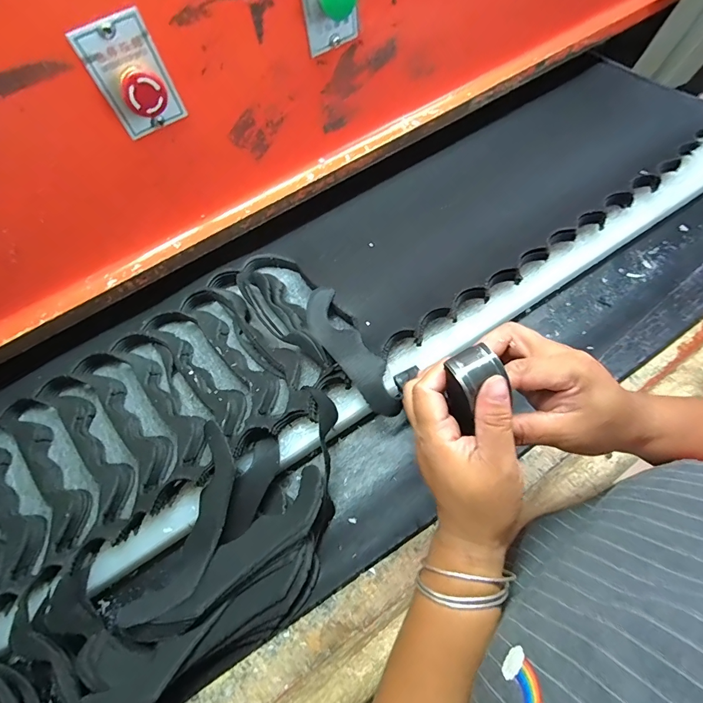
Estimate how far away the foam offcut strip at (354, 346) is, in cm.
48.1
